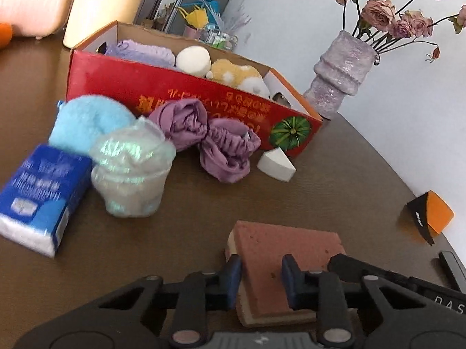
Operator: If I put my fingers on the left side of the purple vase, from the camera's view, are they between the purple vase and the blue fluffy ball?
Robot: Yes
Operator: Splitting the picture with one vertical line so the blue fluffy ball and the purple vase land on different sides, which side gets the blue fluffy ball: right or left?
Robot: Left
